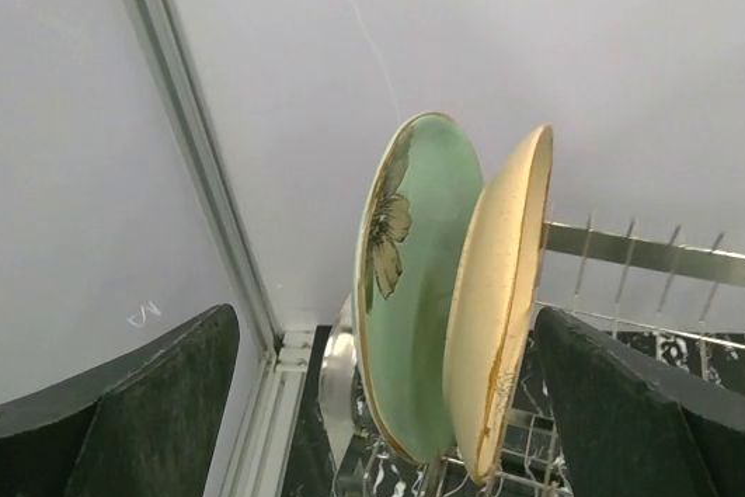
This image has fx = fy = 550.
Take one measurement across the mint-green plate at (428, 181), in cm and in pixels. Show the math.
True size: about 17.7 cm
Edge pixels: (393, 450), (431, 112)
Apparent size = sqrt((431 - 393)^2 + (450 - 112)^2) = 340 px
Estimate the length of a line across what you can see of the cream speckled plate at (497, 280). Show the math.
True size: about 14.6 cm
Edge pixels: (463, 455), (524, 141)
Apparent size = sqrt((524 - 463)^2 + (455 - 141)^2) = 320 px
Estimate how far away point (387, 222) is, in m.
0.29
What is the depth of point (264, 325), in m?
0.79
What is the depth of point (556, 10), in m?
0.48
